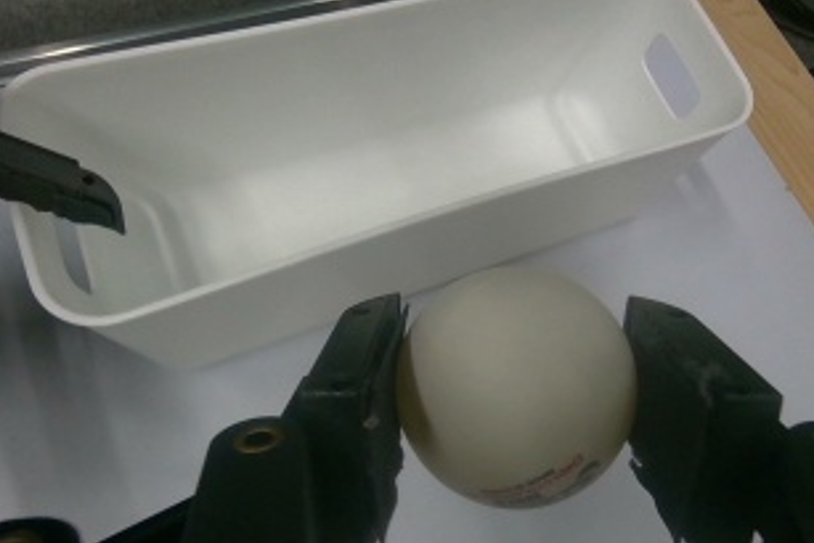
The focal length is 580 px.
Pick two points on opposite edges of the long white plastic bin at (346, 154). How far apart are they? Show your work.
Physical size ≈ 27.3 cm
Edge pixels: (20, 237), (747, 84)
Apparent size = √((747 − 20)² + (237 − 84)²) = 743 px
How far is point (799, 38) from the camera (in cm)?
129.2
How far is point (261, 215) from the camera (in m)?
0.292
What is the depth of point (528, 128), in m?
0.330
